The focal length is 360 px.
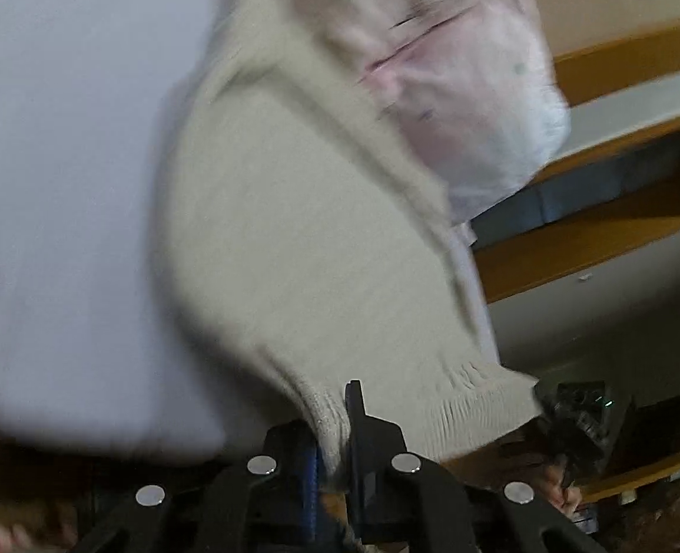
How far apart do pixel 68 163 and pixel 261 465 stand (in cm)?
11.7

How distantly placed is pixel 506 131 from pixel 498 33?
181 mm

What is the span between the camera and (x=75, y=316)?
3.39 inches

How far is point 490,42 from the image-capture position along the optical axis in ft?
1.470

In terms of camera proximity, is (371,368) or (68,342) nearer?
(68,342)

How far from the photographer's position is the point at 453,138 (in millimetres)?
561

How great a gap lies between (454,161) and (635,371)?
367.0cm

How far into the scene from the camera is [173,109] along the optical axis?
0.143 m

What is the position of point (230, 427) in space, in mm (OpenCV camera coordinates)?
(-37, 50, 111)

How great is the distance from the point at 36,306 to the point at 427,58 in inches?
21.84

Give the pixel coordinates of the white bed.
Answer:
(13, 184)

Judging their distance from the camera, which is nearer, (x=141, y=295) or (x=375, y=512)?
(x=375, y=512)

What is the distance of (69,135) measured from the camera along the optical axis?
0.100 meters

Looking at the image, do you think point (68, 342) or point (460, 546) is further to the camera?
point (68, 342)

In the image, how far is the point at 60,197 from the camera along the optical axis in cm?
9.2

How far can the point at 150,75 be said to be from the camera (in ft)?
0.476

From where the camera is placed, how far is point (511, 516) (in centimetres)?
5.0

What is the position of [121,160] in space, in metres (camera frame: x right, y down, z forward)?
(-0.085, -0.048, 0.119)
